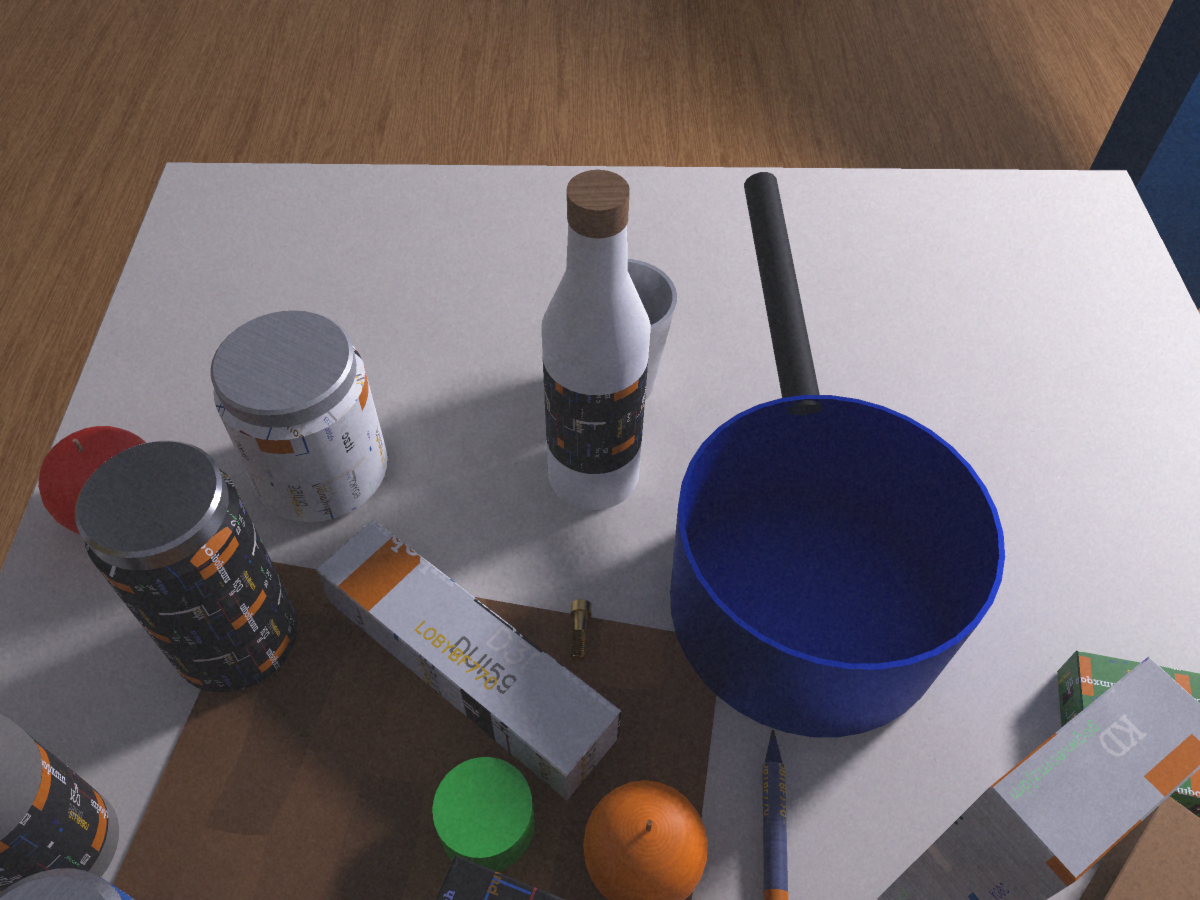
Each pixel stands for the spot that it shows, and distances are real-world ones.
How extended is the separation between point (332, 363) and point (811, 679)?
0.31m

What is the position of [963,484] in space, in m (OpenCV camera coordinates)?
(0.201, 0.019, 0.551)

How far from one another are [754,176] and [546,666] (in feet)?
1.12

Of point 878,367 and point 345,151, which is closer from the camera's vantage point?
point 878,367

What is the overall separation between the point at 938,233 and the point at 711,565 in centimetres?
37.4

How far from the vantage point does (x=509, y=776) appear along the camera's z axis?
50.4 centimetres

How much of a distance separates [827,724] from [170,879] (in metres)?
0.35

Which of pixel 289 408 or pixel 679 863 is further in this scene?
pixel 289 408

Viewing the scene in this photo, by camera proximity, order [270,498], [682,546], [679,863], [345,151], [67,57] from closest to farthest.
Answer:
[679,863] < [682,546] < [270,498] < [345,151] < [67,57]

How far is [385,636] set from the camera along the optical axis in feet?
1.83

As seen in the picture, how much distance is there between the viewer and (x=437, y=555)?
0.62 m

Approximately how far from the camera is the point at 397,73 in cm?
222.1

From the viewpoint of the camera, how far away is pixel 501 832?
19.20 inches

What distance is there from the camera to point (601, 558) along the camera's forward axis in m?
0.62

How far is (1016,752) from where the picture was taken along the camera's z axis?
0.55 m

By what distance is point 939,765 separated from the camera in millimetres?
543

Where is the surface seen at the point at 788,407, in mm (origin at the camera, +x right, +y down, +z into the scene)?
(109, -25, 575)
